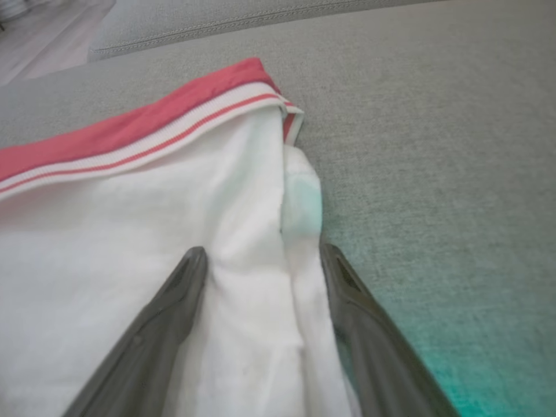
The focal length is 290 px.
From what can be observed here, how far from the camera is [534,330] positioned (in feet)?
0.255

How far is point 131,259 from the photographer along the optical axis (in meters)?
0.098

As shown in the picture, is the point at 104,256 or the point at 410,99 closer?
the point at 104,256

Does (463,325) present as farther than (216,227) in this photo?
No

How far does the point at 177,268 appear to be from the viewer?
0.291 feet

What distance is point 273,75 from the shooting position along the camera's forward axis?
0.177m

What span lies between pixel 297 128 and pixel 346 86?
4.7 centimetres

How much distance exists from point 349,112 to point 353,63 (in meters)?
0.052

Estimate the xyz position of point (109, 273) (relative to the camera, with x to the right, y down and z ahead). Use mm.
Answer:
(-60, 23, 95)

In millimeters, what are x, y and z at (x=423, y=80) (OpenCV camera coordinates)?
(75, -66, 157)

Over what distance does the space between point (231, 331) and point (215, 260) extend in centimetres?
2.6

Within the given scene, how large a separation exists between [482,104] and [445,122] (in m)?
0.024

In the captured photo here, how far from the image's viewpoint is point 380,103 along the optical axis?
146mm

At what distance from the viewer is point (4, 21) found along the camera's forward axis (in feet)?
7.285

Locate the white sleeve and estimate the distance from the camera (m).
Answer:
[61,260], 0.098 m

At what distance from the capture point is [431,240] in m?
0.097

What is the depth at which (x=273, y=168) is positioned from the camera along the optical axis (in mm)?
107

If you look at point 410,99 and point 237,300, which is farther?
point 410,99
